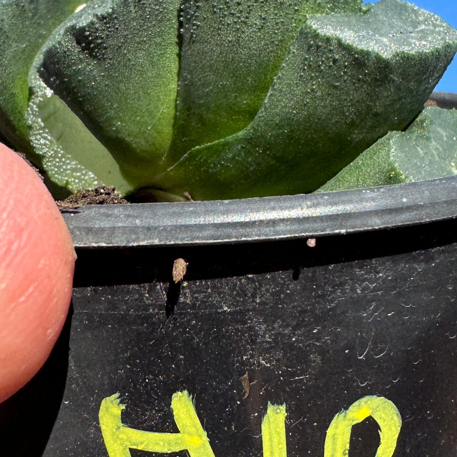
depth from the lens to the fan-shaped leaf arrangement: 11.1 centimetres
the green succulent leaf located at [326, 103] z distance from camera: 10.8 centimetres
